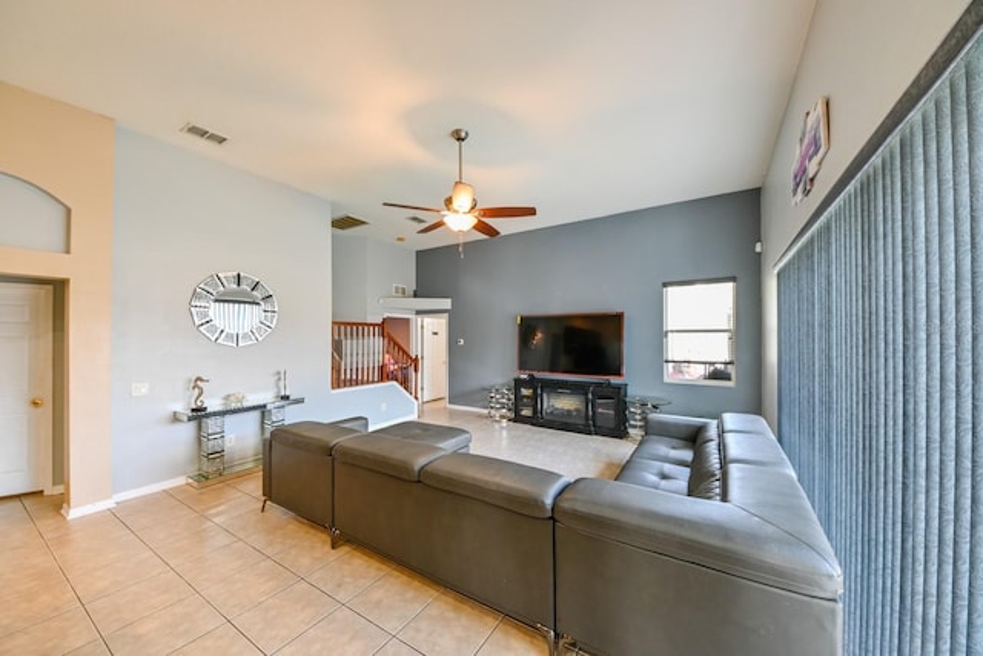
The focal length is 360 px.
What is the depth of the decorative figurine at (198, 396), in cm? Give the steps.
Opposite edges: (200, 376), (196, 412)
True size ≈ 39.4 cm
Apparent size = sqrt((200 - 196)^2 + (412 - 376)^2) = 36 px
Depth = focal length * true size / apparent size = 360 * 39.4 / 36 = 394.0 cm
